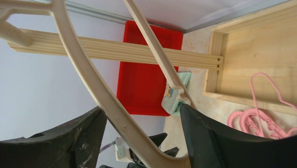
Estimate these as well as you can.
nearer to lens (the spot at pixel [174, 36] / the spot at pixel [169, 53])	The spot at pixel [169, 53]
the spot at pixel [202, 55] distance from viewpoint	47.8cm
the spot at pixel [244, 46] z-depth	44.9cm
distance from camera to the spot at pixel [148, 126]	86.4cm
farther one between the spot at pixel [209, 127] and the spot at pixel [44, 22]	The spot at pixel [44, 22]
